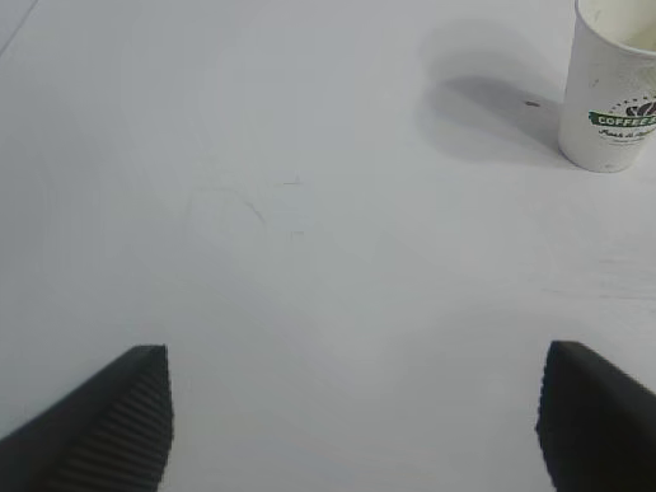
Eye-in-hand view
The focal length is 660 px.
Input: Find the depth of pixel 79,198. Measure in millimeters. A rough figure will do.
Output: around 464 mm
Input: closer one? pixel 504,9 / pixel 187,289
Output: pixel 187,289
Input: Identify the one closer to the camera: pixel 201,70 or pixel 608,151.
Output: pixel 608,151
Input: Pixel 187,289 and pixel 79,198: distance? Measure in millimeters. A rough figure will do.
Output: around 115 mm
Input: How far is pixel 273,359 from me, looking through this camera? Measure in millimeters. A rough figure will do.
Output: around 379 mm
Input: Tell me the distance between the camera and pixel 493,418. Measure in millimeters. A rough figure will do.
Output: around 349 mm
